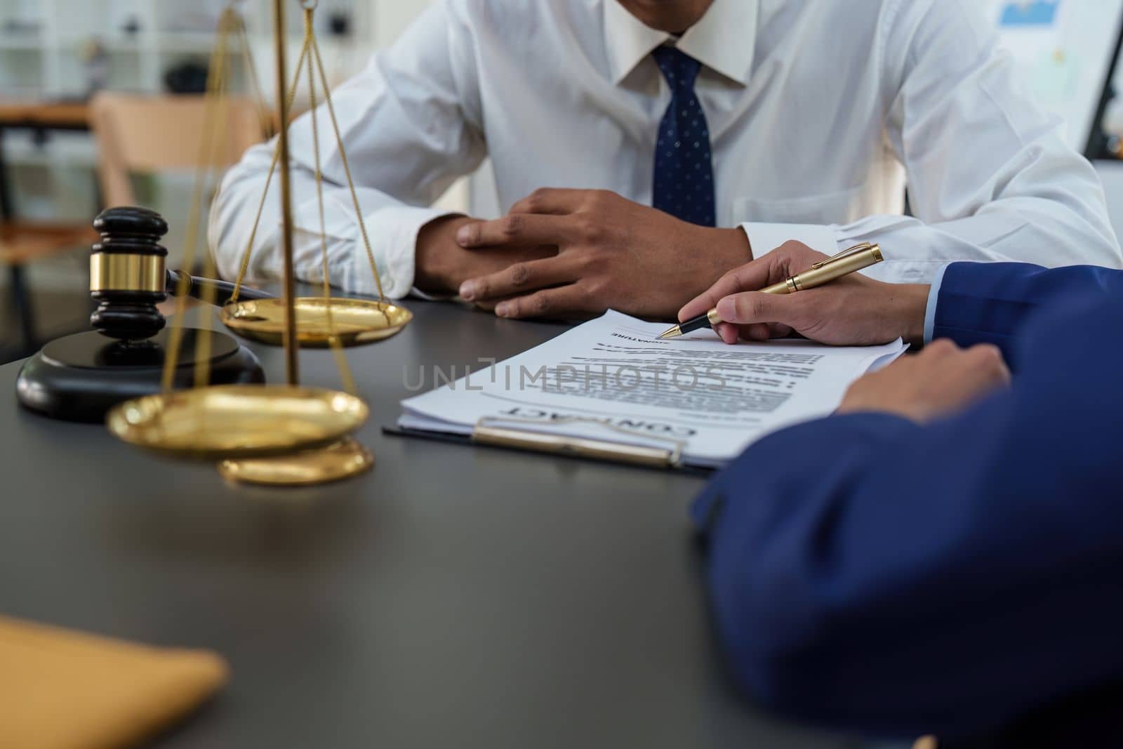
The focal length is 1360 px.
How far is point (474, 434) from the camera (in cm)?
76.0
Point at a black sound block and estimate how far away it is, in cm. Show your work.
Position in the image: (121, 370)
Edge pixels: (16, 384), (256, 357)
Apparent size = √((256 − 16)² + (384 − 357)²) = 242 px
Physical size ≈ 14.0 cm
Depth = focal length × physical size / apparent size = 1360 × 14.0 / 242 = 78.7 cm
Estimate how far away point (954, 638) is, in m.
0.533
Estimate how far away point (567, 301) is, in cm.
109.7
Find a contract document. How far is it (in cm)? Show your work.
Position in the image: (649, 392)
Edge pixels: (402, 406), (905, 347)
Apparent size = √((905 − 402)² + (406 − 347)²) = 506 px
Physical size ≈ 31.0 cm
Depth = focal length × physical size / apparent size = 1360 × 31.0 / 506 = 83.3 cm
